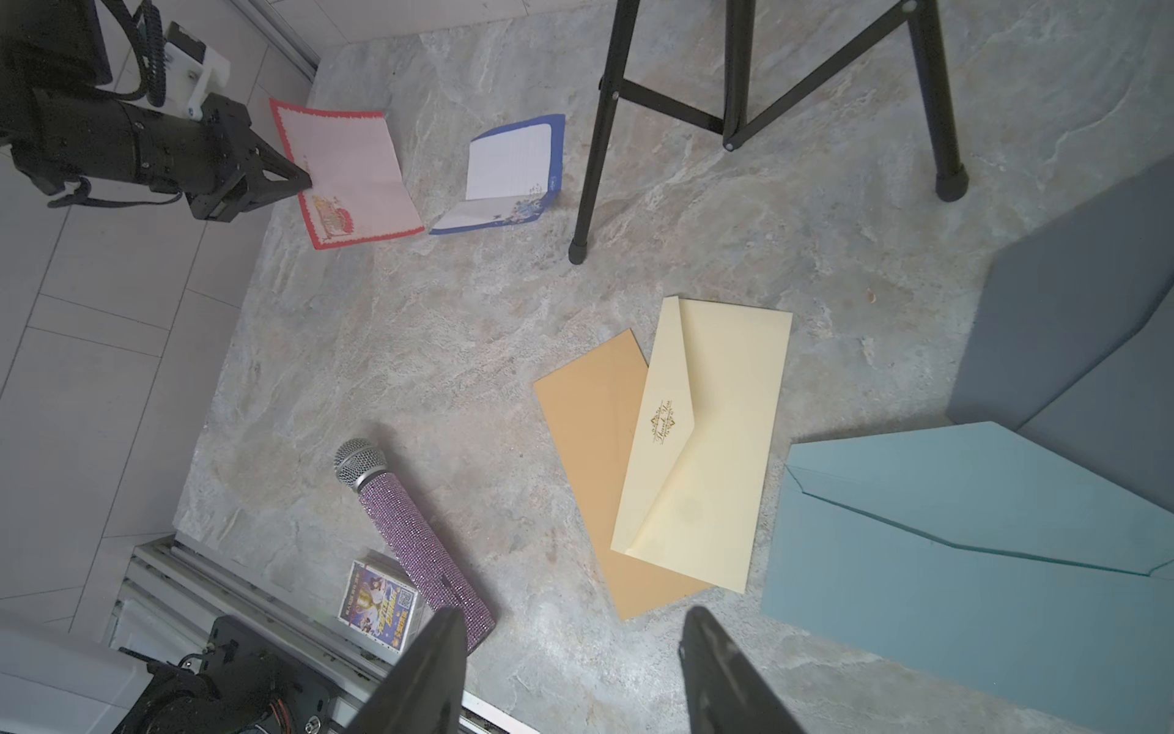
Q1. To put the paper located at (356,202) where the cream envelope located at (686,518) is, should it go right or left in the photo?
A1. Right.

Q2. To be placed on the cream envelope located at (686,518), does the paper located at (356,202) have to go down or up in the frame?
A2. Down.

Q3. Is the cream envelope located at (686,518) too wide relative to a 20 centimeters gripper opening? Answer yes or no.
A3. No.

